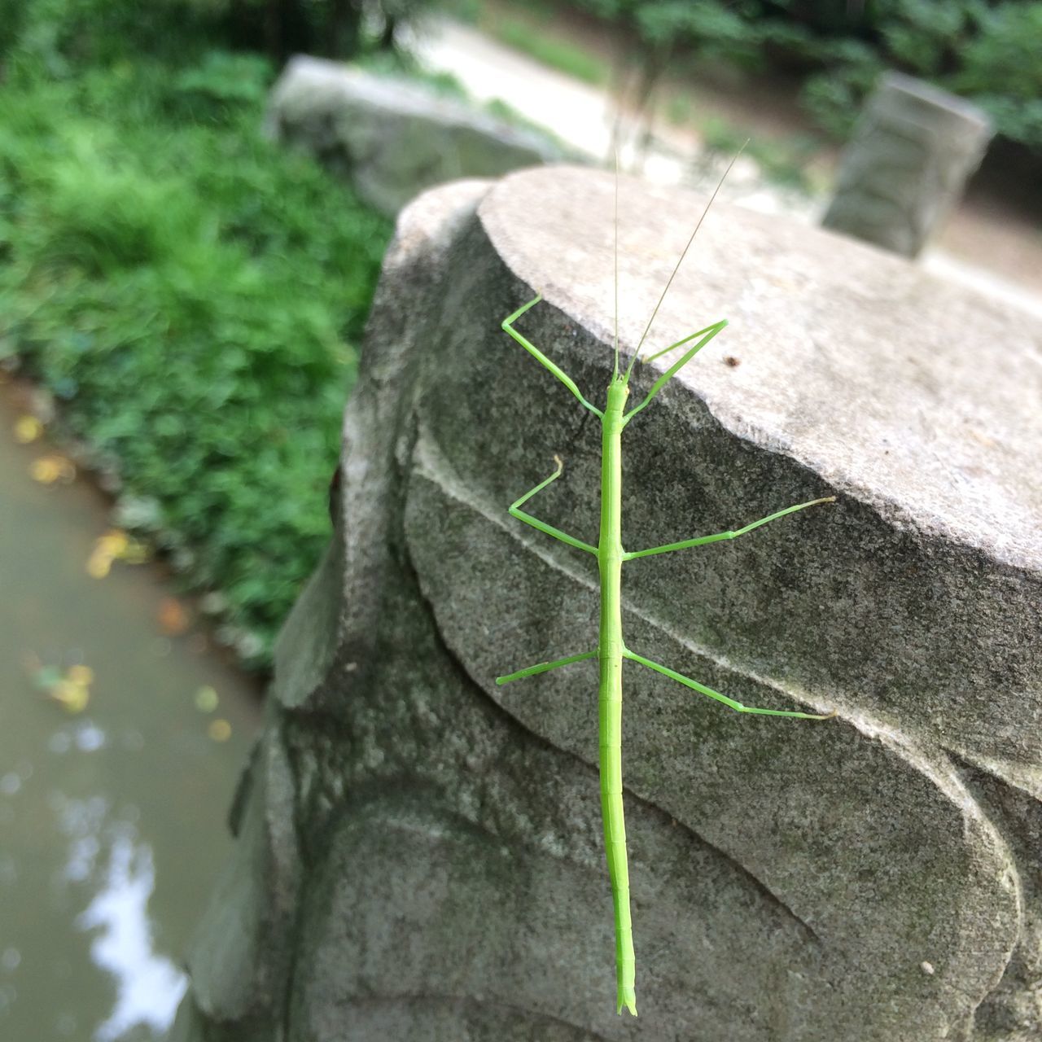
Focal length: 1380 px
The weathered stone block seen at (396, 133) is at a depth of 1.94 m.
